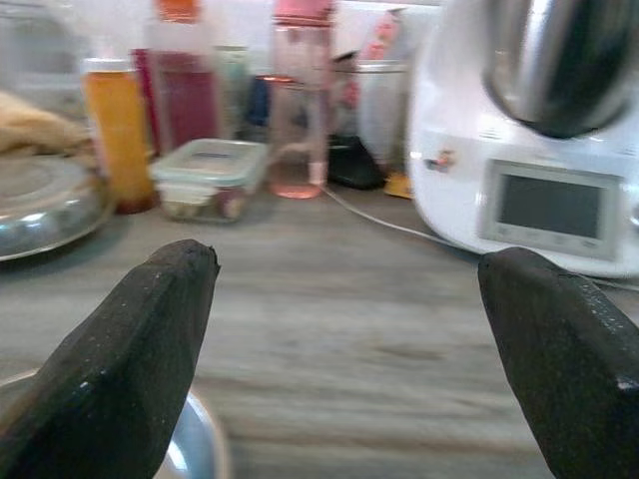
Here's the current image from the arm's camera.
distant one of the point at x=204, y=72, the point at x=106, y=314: The point at x=204, y=72
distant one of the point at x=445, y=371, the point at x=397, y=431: The point at x=445, y=371
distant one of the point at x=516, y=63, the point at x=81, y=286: The point at x=516, y=63
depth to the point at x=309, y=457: 0.219 m
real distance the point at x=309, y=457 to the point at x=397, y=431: 0.055 m
